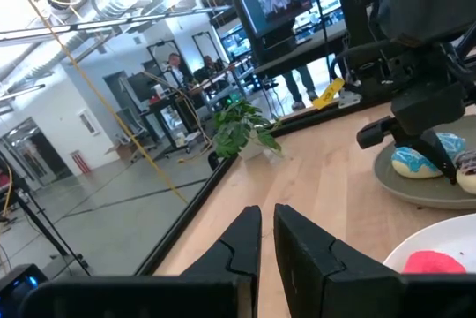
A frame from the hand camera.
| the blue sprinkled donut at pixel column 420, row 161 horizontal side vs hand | right |
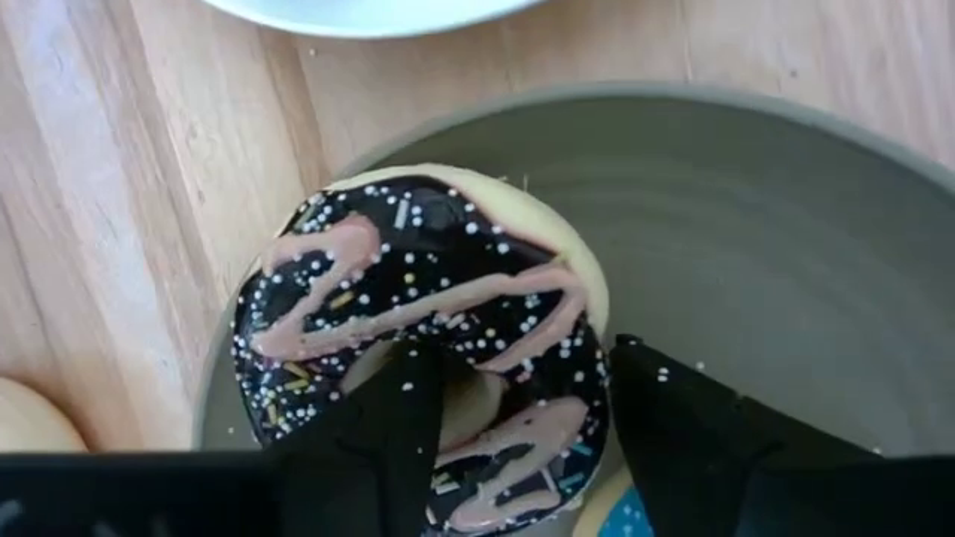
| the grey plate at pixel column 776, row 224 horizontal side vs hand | right |
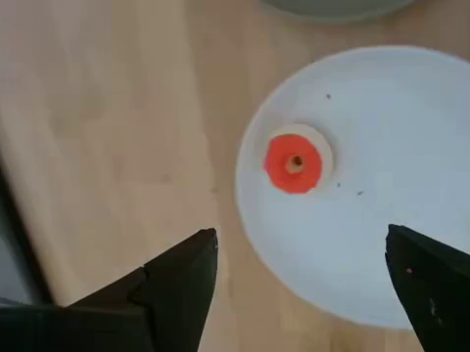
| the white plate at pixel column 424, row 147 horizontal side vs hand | right |
